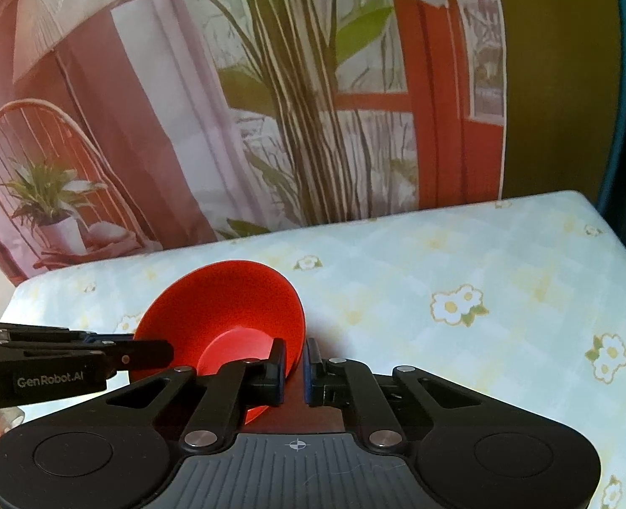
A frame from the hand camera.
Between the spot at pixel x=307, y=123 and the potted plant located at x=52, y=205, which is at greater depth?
the potted plant located at x=52, y=205
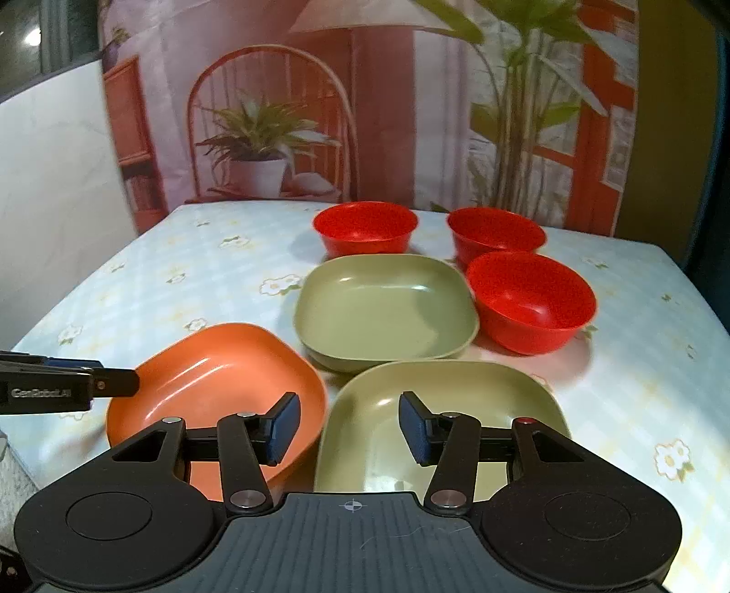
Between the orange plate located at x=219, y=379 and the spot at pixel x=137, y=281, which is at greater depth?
the spot at pixel x=137, y=281
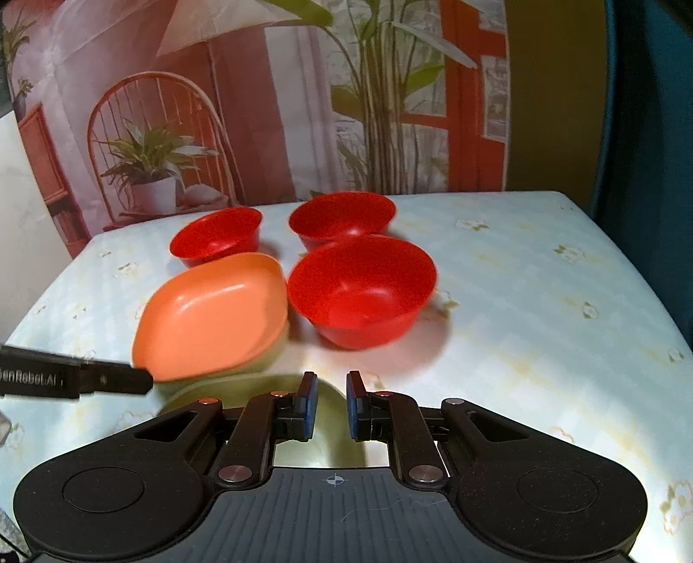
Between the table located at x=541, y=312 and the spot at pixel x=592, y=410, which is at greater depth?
the table located at x=541, y=312
